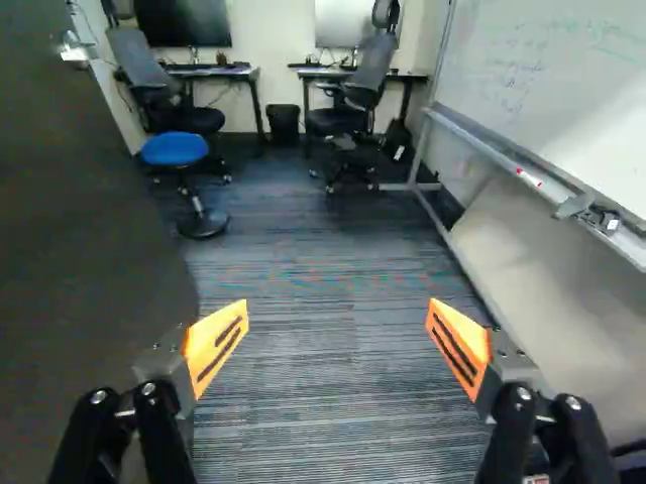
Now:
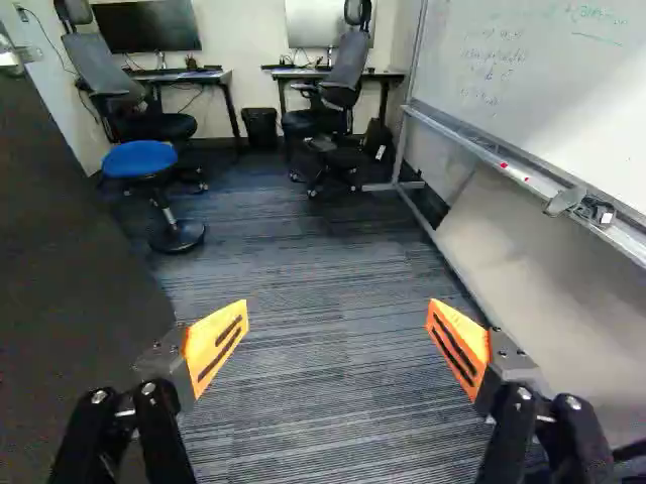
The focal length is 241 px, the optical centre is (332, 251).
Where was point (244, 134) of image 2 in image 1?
[268, 130]
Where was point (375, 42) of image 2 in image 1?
[401, 43]
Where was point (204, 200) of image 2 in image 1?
[228, 191]
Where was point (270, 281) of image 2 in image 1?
[286, 270]
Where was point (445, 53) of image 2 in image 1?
[469, 59]
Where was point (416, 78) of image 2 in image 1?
[439, 81]
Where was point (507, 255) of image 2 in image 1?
[517, 259]
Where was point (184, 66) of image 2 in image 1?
[215, 61]
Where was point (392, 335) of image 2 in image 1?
[399, 327]
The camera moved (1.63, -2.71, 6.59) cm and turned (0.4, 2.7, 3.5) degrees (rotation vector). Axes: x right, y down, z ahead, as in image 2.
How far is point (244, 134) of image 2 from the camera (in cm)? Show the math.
Match in image 1: (268, 130)
Lens distortion: small
Without the rotation = (268, 130) rotated by (-0.4, -2.7, -3.5) degrees = (249, 135)
Parallax in x = 249 - 244 = 5 px, too small to triangulate
Depth ≈ 282.1 cm
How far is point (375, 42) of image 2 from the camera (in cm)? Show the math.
Match in image 1: (401, 43)
Lens distortion: small
Without the rotation = (401, 43) rotated by (-0.4, -2.7, -3.5) degrees = (376, 45)
Parallax in y = 45 - 42 = 3 px, too small to triangulate
Depth ≈ 249.2 cm
